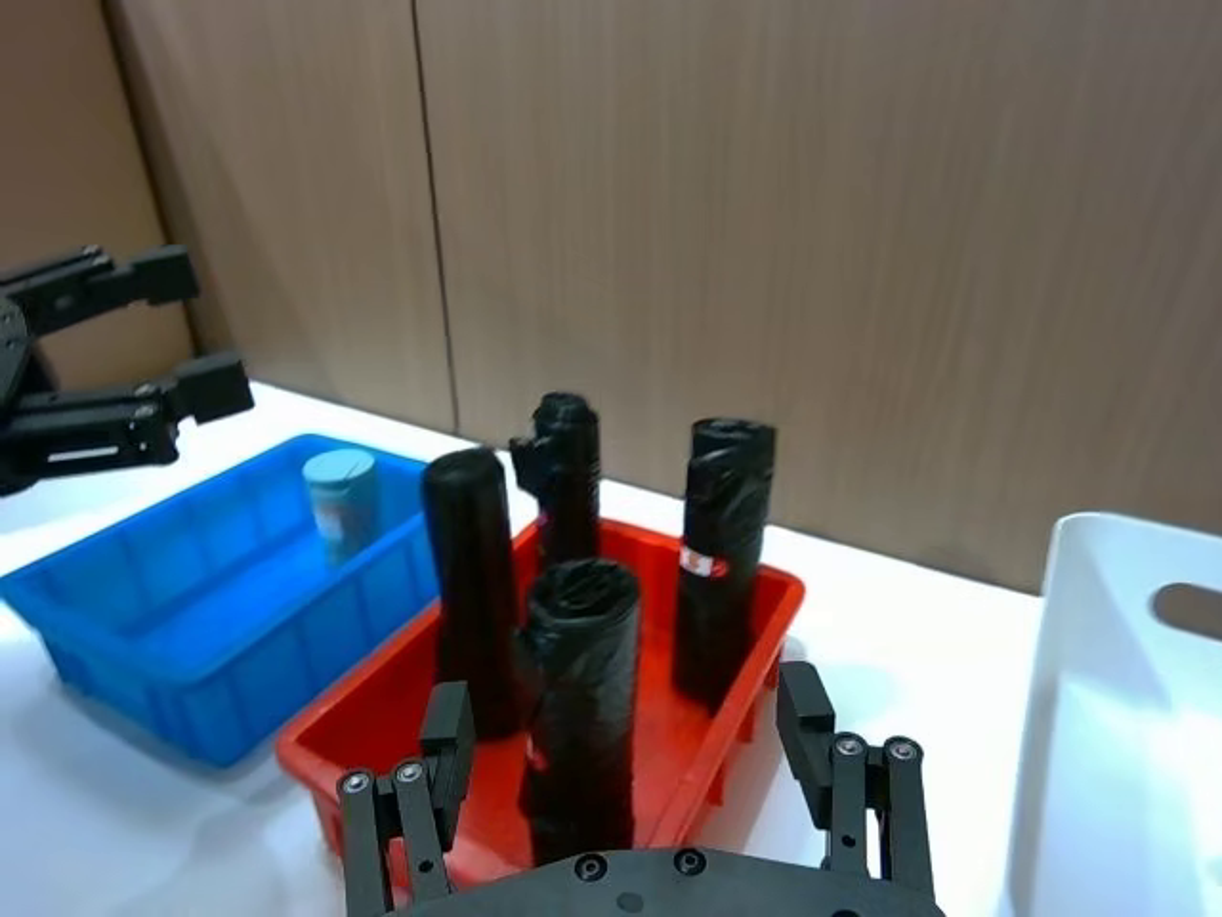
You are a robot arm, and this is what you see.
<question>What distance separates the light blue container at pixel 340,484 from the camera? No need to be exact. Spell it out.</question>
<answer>fifty-one centimetres</answer>
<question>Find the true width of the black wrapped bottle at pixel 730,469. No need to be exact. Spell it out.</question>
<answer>four centimetres</answer>
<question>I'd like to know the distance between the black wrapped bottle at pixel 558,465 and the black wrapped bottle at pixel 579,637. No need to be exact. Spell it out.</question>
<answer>eighteen centimetres</answer>
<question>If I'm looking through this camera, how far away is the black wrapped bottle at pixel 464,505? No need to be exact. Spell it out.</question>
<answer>thirty-five centimetres</answer>
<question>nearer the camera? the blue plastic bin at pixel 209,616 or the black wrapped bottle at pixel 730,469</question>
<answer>the black wrapped bottle</answer>
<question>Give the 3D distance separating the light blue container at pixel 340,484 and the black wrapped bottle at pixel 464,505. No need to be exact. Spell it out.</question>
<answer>twenty centimetres</answer>
